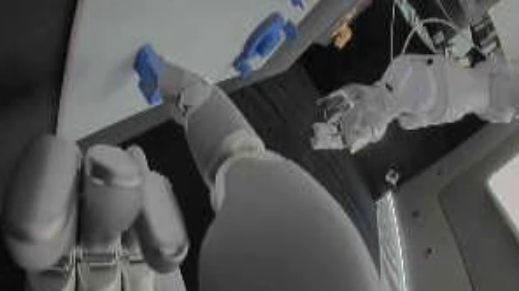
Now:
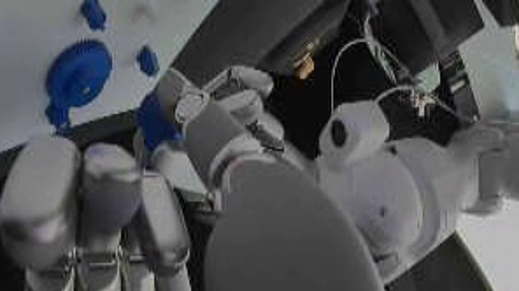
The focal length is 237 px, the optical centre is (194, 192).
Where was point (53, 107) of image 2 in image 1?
[237, 61]
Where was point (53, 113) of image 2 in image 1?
[237, 65]
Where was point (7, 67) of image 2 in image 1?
[241, 24]
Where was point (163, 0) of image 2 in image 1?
out of view
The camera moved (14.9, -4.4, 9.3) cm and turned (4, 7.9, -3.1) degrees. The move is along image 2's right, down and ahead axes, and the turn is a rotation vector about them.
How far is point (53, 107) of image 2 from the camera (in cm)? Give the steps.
Same point in image 1: (237, 61)
Lens distortion: too large to triangulate
Estimated depth ≈ 19.0 cm
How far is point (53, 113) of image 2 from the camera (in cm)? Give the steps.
Same point in image 1: (237, 65)
Lens distortion: too large to triangulate
Estimated depth ≈ 19.1 cm
